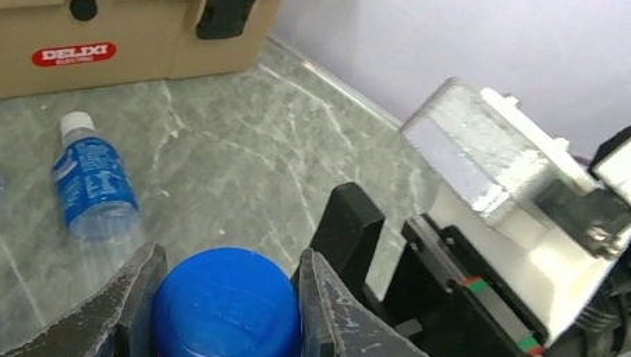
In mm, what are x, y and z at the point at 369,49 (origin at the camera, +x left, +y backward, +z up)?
(-66, -756, 159)

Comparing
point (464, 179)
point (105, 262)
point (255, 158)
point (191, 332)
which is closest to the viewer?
point (191, 332)

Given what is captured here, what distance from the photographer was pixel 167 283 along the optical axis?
121 millimetres

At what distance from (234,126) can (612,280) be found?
481 mm

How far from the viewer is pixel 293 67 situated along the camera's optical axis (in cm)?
74.3

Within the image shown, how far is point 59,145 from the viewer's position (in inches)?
22.42

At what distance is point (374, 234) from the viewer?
0.22 m

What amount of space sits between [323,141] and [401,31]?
0.16m

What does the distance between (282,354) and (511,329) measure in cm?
10.0

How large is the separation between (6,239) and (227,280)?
456 mm

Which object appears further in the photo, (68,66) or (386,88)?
(386,88)

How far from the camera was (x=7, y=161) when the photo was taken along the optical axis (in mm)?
541

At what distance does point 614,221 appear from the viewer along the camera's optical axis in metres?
0.17

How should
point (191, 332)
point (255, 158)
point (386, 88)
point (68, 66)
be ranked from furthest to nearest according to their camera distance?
point (386, 88), point (255, 158), point (68, 66), point (191, 332)

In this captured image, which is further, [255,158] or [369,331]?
[255,158]

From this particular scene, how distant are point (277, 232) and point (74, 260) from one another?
7.78 inches

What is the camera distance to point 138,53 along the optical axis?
591 mm

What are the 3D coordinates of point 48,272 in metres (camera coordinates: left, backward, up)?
(0.230, -0.498, -0.081)

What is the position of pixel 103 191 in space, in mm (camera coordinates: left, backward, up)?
(177, -489, -11)

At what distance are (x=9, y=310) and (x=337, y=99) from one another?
0.44 metres

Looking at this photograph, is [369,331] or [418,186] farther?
[418,186]

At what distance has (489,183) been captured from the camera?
162mm

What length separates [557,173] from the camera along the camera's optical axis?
16.0 centimetres
